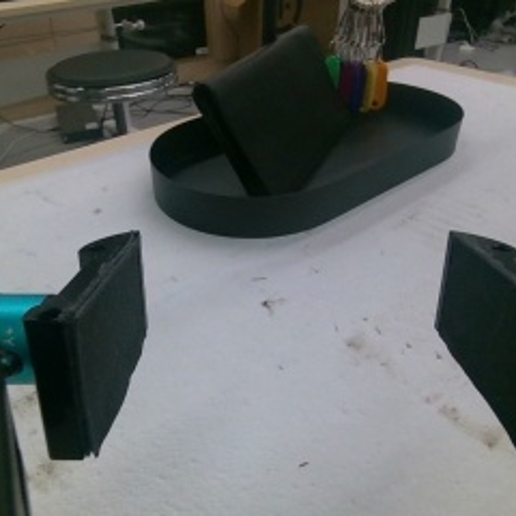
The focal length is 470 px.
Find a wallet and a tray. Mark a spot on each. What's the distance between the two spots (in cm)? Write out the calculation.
Wallet: pixel (280, 106), depth ≈ 34.7 cm
Tray: pixel (396, 162), depth ≈ 34.1 cm
Difference in the image plane ≈ 9.5 cm
Depth difference = 34.7 − 34.1 = 0.6 cm
Total distance = √(difference in the image plane² + depth difference²) = √(9.5² + 0.6²) = 9.5 cm
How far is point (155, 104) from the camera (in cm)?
251.7
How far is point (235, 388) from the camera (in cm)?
20.8
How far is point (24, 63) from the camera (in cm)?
162.4
